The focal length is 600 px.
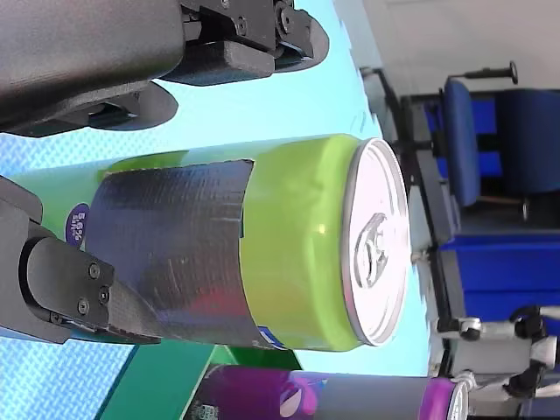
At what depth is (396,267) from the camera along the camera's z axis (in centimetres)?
15.8

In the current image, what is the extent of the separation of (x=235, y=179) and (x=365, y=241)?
3.4 centimetres

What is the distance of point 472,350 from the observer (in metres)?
3.134

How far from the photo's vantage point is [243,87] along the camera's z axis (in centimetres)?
37.5

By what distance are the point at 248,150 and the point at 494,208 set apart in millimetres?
2977

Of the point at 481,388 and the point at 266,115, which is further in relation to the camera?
the point at 481,388

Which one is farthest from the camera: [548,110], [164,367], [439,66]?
[439,66]

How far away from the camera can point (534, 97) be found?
1.890 metres

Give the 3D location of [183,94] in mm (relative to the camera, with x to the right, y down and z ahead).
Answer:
(-30, -80, 318)

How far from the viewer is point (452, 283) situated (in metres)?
3.083

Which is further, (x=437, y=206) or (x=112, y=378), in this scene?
(x=437, y=206)

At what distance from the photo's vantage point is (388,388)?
0.254m

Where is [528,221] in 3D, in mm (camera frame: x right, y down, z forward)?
(1491, -94, 2698)

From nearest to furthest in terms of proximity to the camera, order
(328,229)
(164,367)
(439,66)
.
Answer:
(328,229)
(164,367)
(439,66)

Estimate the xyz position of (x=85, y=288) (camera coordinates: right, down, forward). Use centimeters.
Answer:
(-3.1, 1.0, 11.8)

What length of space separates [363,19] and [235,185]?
2252mm

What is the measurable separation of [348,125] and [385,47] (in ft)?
6.317

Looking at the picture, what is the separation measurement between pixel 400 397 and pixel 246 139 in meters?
0.198

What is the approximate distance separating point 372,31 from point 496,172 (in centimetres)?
94.7

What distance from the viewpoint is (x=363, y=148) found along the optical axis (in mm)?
137

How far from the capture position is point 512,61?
183.1cm

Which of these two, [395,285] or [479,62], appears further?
[479,62]

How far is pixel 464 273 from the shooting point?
3.010 metres
